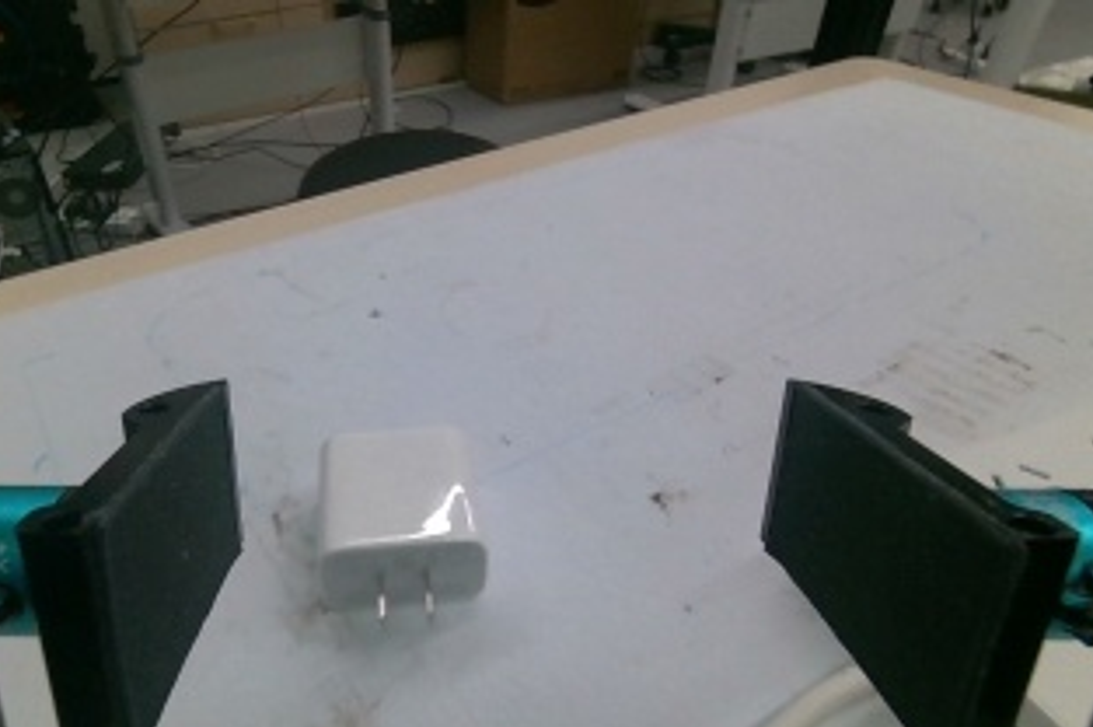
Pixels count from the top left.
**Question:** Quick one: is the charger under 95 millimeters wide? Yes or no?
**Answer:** yes

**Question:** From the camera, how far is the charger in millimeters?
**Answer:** 209 millimeters

